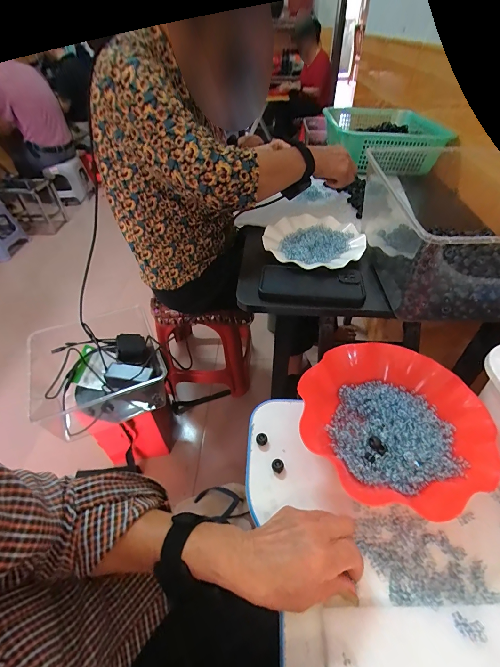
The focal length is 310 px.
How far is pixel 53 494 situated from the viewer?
0.31 metres

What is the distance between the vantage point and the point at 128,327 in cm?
98.4

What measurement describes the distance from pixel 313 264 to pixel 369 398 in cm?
23.2

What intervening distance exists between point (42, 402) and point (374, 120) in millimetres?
1283

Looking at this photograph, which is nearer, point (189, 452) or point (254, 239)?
point (254, 239)

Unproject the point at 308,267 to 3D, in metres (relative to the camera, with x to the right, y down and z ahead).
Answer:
(0.098, -0.110, 0.525)

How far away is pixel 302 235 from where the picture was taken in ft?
1.94

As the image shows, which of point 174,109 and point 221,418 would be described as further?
point 221,418

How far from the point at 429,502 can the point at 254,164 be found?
1.749ft

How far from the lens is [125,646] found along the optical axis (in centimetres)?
34.7

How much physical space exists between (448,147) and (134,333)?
39.38 inches

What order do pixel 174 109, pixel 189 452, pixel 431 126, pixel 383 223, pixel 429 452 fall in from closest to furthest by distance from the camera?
pixel 429 452
pixel 174 109
pixel 383 223
pixel 431 126
pixel 189 452

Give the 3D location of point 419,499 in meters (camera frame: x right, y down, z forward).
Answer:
(0.190, 0.186, 0.351)

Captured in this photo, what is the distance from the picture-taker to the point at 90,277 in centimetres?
170.5

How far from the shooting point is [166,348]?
0.88 meters

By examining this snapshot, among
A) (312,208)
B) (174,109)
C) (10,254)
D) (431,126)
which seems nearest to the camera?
(174,109)

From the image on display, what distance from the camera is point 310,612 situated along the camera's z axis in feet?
1.00

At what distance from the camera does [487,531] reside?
352 millimetres

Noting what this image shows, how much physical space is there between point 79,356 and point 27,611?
0.67 m

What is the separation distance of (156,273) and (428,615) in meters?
0.81

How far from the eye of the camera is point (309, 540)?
11.42 inches

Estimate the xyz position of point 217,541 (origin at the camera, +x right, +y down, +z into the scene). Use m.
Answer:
(-0.032, 0.204, 0.306)

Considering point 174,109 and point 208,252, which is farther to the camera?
point 208,252
